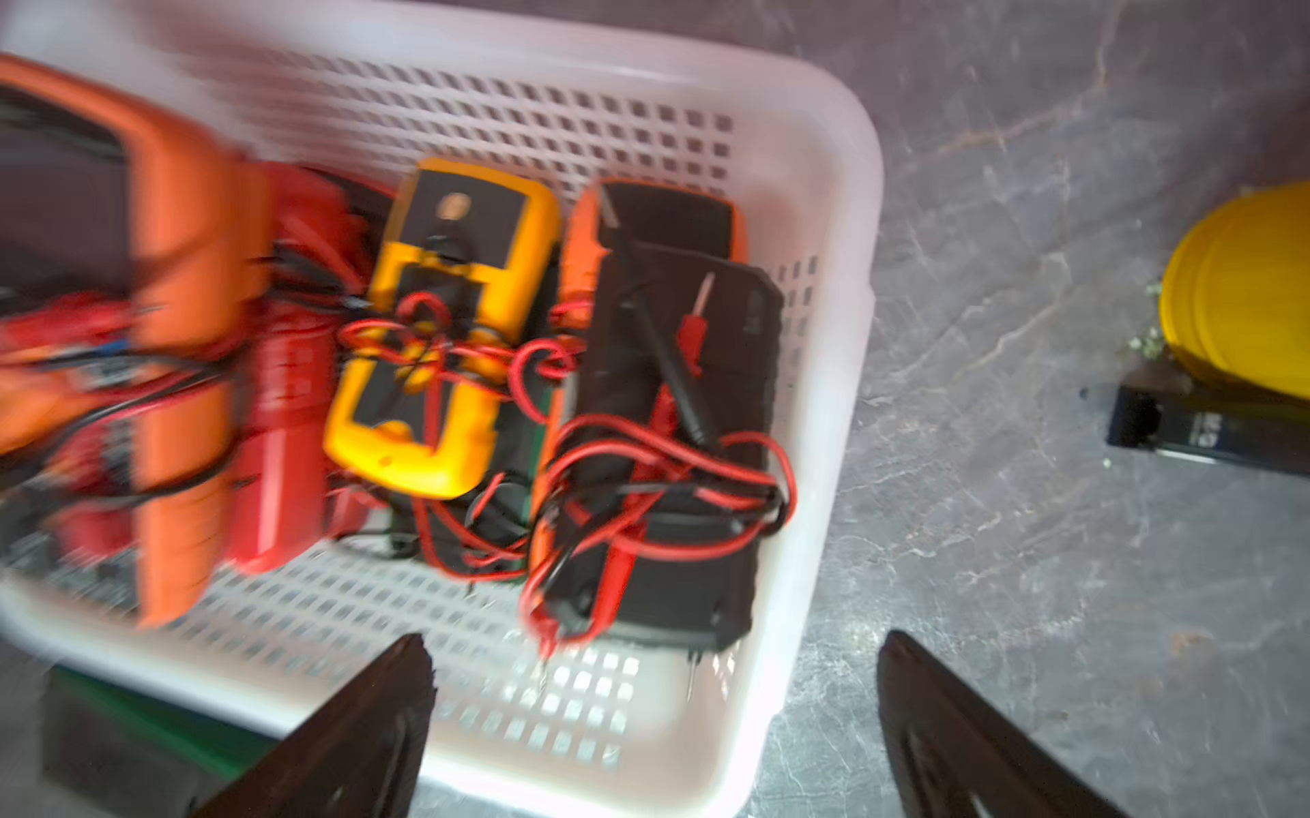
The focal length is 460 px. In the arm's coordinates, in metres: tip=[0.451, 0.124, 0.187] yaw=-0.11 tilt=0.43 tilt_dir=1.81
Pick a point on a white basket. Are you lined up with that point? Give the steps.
White basket: at (348, 83)
Spot straight below the gripper: (672, 572)
Offset right in the picture ≈ -0.139 m
Offset up in the picture ≈ 0.165 m
Picture right, in the arm's axes = (cos(yaw), sin(yaw)) = (cos(-0.11), sin(-0.11)) = (0.994, -0.110)
Picture up, in the arm's axes = (-sin(yaw), cos(yaw)) = (0.110, 0.994)
Move = offset right · picture right + offset up · picture up = -0.139 · (0.994, -0.110) + 0.165 · (0.110, 0.994) = (-0.120, 0.179) m
Target = tip + move = (0.451, 0.124) + (-0.120, 0.179) = (0.331, 0.303) m
Length of the move = √((-0.120)² + 0.179²) = 0.216 m
Lined up (within 0.02 m)? 0.216 ≥ 0.02, so no
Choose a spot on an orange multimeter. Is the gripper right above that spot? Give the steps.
Orange multimeter: at (134, 208)
Spot straight below the gripper: (672, 572)
Offset right in the picture ≈ -0.152 m
Offset up in the picture ≈ 0.098 m
Picture right, in the arm's axes = (cos(yaw), sin(yaw)) = (cos(-0.11), sin(-0.11)) = (0.994, -0.110)
Picture up, in the arm's axes = (-sin(yaw), cos(yaw)) = (0.110, 0.994)
Move = offset right · picture right + offset up · picture up = -0.152 · (0.994, -0.110) + 0.098 · (0.110, 0.994) = (-0.140, 0.114) m
Target = tip + move = (0.451, 0.124) + (-0.140, 0.114) = (0.311, 0.238) m
Length of the move = √((-0.140)² + 0.114²) = 0.181 m
Lined up (within 0.02 m)? 0.181 ≥ 0.02, so no
